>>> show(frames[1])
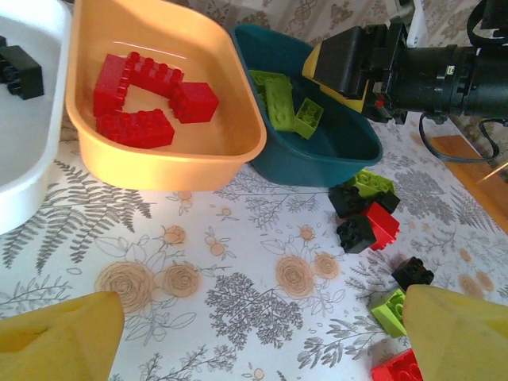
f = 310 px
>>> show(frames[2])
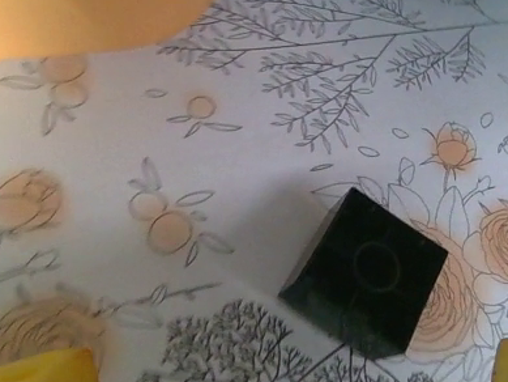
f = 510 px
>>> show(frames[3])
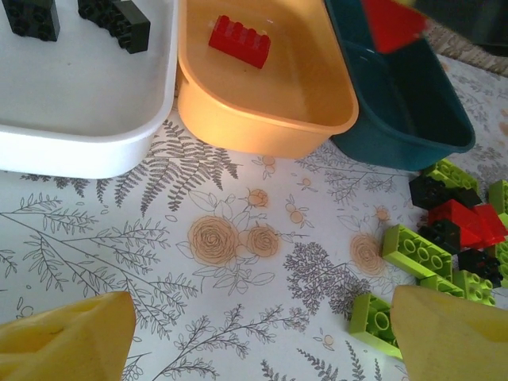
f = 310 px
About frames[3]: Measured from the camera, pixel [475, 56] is 61.9 centimeters away.
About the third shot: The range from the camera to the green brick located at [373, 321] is 23.3 centimeters.
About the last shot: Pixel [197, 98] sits 22.5 centimeters from the camera.
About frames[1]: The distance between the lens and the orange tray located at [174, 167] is 24.2 centimeters.
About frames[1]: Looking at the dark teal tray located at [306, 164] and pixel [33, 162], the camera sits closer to pixel [33, 162].
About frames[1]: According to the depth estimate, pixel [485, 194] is 54.3 centimeters from the camera.
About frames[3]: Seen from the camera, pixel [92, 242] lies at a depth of 20.6 centimeters.
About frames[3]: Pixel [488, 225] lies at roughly 32.9 centimeters from the camera.
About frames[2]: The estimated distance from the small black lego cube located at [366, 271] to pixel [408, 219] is 4.3 centimeters.
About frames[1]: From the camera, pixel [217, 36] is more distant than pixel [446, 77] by 13.0 centimeters.
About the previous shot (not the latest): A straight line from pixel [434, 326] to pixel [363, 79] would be 8.8 centimeters long.
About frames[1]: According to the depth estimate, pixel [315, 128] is 40.8 centimeters from the camera.
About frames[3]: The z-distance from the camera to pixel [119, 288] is 19.9 centimeters.
